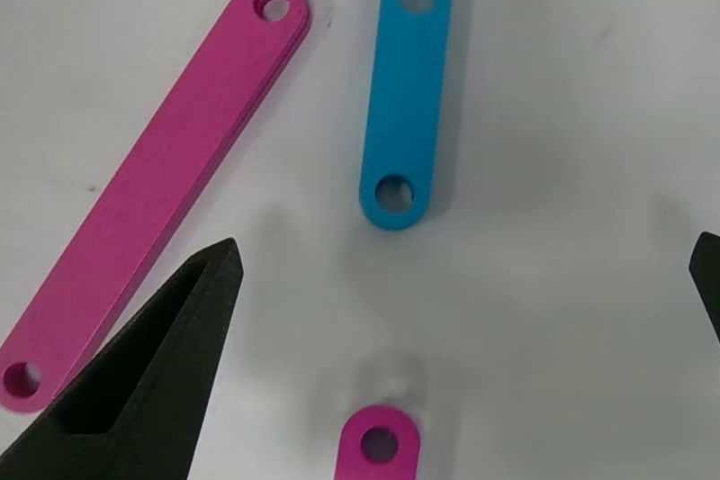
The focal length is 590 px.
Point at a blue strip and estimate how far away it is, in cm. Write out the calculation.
Position in the image: (399, 162)
Edge pixels: (371, 84), (441, 91)
Apparent size = √((441 - 371)² + (91 - 84)²) = 70 px
Real size ≈ 1.8 cm
Distance = focal length × real size / apparent size = 590 × 1.8 / 70 = 15.2 cm
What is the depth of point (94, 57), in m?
0.151
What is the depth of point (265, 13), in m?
0.151
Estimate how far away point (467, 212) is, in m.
0.155
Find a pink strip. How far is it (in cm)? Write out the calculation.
Position in the image: (250, 45)
Edge pixels: (117, 171), (182, 215)
Apparent size = √((182 - 117)² + (215 - 171)²) = 78 px
Real size ≈ 1.9 cm
Distance = focal length × real size / apparent size = 590 × 1.9 / 78 = 14.4 cm
